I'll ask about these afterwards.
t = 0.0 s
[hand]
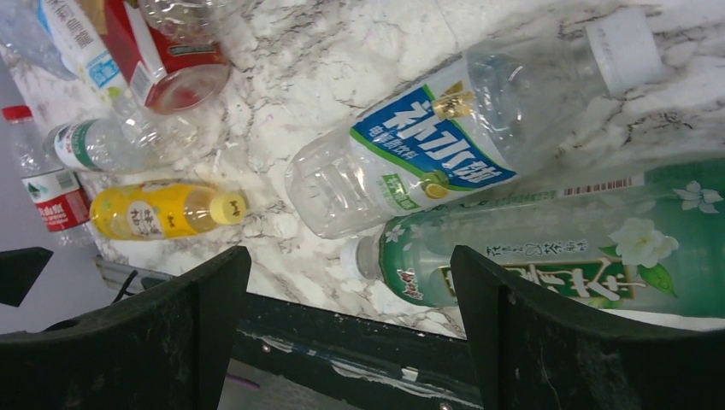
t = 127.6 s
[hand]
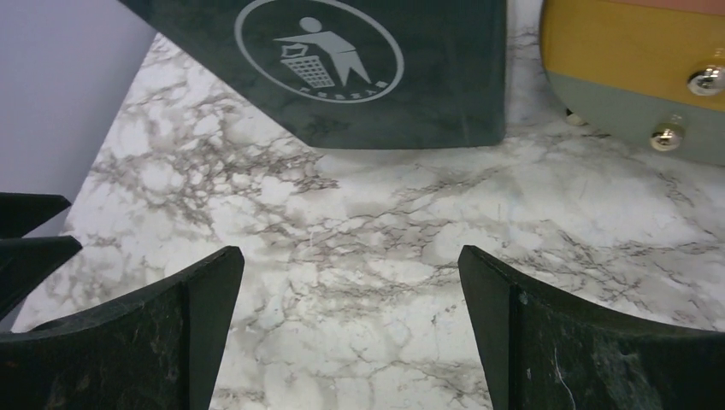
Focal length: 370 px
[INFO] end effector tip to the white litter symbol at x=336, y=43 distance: 18.4 centimeters.
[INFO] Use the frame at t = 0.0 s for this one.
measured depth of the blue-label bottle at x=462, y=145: 16.3 centimeters.
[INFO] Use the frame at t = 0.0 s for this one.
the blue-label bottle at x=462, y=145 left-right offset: 5.0 centimeters right.
